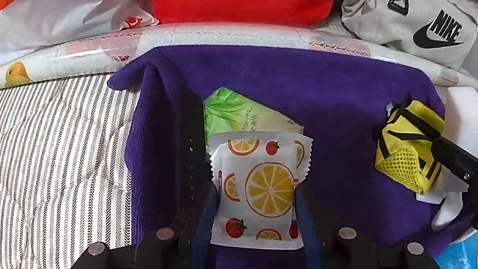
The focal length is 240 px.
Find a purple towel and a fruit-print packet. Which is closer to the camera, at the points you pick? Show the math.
Purple towel: pixel (339, 97), depth ≈ 23.3 cm
Fruit-print packet: pixel (258, 168), depth ≈ 11.9 cm
Depths: 11.9 < 23.3
Closer: fruit-print packet
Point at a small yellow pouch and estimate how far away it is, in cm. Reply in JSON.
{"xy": [403, 157], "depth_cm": 17.4}
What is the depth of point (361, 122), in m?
0.224
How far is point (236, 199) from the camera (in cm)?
11.7
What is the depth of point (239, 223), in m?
0.114
